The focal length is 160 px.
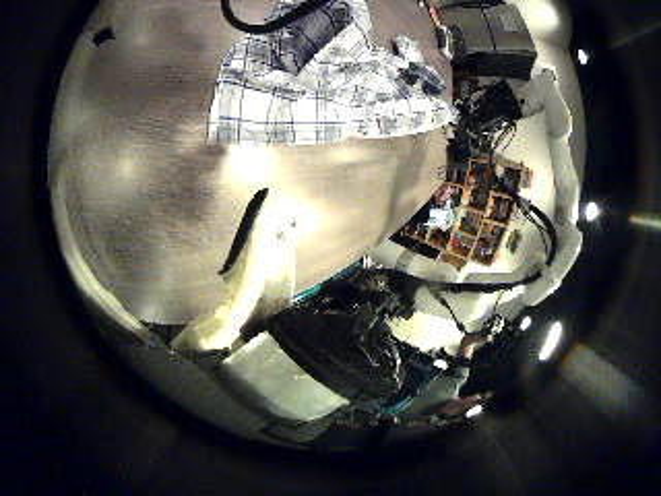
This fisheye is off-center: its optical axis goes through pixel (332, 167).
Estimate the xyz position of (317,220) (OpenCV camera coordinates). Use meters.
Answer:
(-0.026, 0.088, 0.251)

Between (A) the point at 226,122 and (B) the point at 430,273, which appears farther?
(B) the point at 430,273

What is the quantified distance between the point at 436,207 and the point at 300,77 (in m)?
1.777

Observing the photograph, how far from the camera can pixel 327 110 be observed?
0.197 m

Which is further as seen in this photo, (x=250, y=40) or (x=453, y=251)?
(x=453, y=251)

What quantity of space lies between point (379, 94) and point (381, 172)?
0.555 feet

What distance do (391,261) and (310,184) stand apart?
419 mm

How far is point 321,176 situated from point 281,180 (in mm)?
63

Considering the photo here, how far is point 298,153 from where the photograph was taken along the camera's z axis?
21.1cm

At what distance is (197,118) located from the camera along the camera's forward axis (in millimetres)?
125

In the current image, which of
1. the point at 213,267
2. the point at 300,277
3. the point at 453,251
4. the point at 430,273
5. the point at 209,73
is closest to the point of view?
the point at 209,73

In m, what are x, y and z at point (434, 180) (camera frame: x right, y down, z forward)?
(0.469, 0.062, 0.640)

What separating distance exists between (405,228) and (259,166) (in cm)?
282.1

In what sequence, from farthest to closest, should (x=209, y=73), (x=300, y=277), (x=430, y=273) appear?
(x=430, y=273) > (x=300, y=277) > (x=209, y=73)

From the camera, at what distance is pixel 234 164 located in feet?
0.527

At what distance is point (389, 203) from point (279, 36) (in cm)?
41.2

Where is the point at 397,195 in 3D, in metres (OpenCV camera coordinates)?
(0.180, 0.078, 0.414)

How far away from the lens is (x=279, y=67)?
15.8 cm

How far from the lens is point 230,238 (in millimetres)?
167

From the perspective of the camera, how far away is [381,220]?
382mm

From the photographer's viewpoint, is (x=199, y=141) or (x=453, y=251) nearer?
(x=199, y=141)

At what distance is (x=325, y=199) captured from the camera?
0.834 ft

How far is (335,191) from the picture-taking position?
10.47 inches
